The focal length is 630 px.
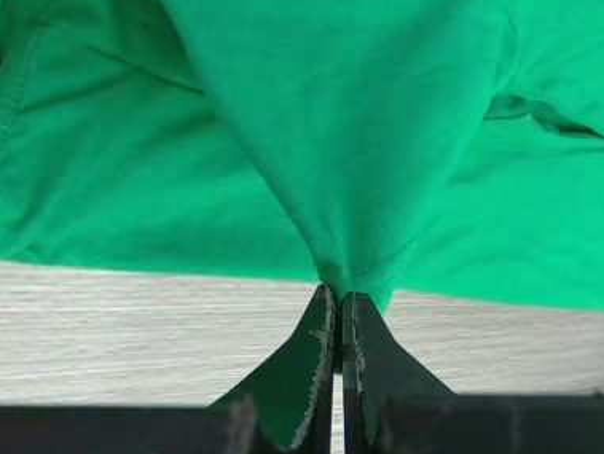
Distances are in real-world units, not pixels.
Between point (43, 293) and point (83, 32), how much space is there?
9.9cm

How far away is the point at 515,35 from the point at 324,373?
23.0 cm

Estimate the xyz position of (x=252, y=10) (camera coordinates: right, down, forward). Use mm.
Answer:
(-17, -75, 219)

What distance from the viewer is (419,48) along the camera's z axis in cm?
24.3

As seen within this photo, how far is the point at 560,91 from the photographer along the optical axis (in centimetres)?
30.9

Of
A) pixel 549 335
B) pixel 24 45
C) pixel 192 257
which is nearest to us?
pixel 24 45

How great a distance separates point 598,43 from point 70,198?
26.2 cm

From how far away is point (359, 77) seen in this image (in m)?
0.24

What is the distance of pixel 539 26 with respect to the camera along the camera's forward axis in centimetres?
28.3

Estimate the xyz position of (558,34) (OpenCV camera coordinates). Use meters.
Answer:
(0.124, -0.094, 0.292)

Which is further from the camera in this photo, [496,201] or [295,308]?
[496,201]

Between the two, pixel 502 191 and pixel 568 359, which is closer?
pixel 502 191

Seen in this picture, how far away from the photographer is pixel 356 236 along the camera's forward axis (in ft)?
0.66

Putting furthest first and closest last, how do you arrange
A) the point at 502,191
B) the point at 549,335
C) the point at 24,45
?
the point at 549,335 > the point at 502,191 > the point at 24,45

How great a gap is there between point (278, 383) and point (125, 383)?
0.21m

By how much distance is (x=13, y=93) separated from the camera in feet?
0.65

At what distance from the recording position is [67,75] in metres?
0.20

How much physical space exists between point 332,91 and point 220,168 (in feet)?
0.17

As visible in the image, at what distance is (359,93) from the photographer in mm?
236

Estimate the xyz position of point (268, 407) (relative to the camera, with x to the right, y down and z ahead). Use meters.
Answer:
(-0.004, 0.022, 0.077)

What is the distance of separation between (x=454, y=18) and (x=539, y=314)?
0.22 metres

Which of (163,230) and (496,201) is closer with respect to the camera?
(163,230)

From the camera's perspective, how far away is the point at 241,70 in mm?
220
